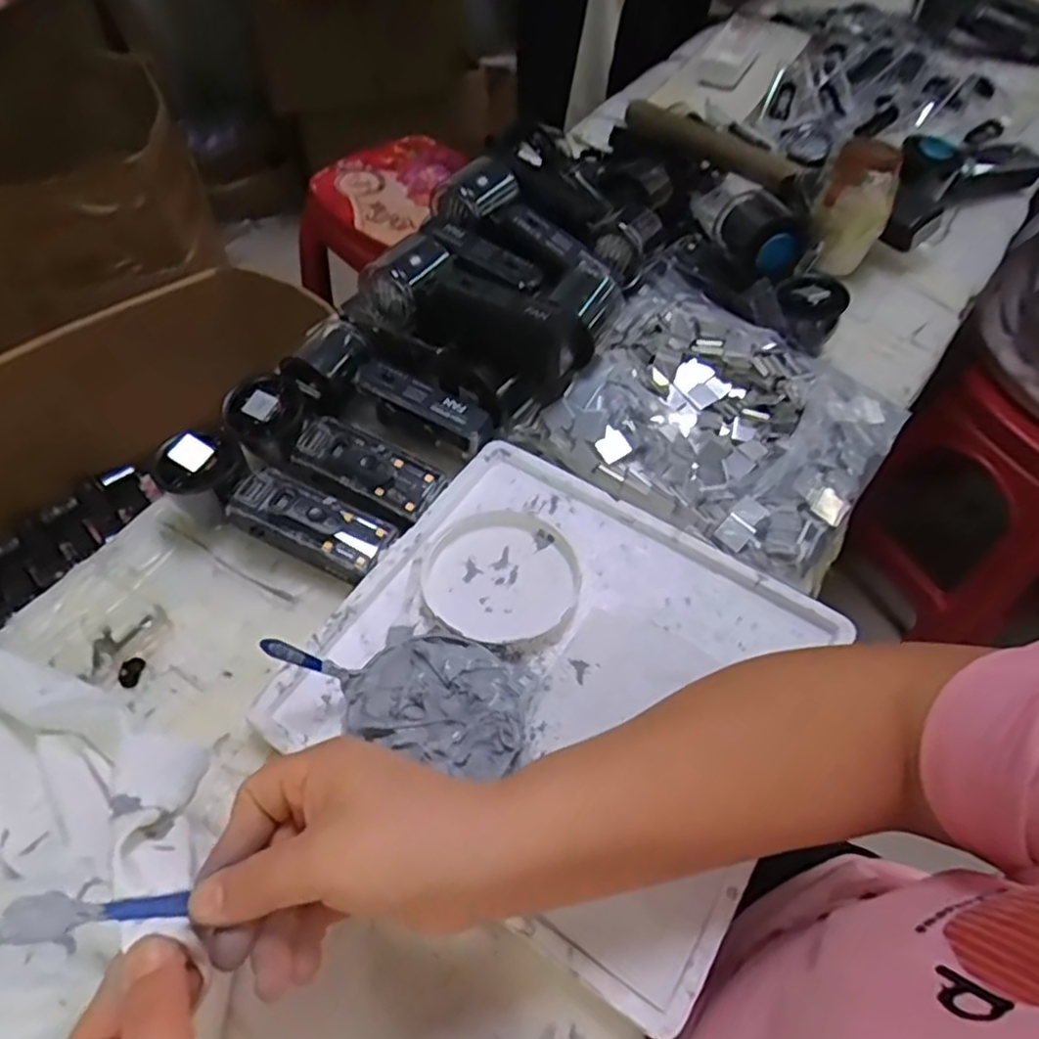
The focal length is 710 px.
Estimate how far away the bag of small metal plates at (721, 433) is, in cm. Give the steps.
Edge pixels: (566, 390), (842, 543)
Real size ≈ 23.3 cm
Size in pixels = √((842 − 566)² + (543 − 390)²) = 316 px
Depth = focal length × real size / size in pixels = 710 × 23.3 / 316 = 52.4 cm
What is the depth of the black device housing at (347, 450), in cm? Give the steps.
Edge pixels: (233, 390), (424, 510)
Real size ≈ 16.0 cm
Size in pixels = √((424 − 233)² + (510 − 390)²) = 226 px
Depth = focal length × real size / size in pixels = 710 × 16.0 / 226 = 50.3 cm
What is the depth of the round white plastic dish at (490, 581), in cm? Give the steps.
Edge pixels: (419, 579), (582, 579)
Real size ≈ 10.5 cm
Size in pixels = 582 − 419 = 163 px
Depth = focal length × real size / size in pixels = 710 × 10.5 / 163 = 45.7 cm
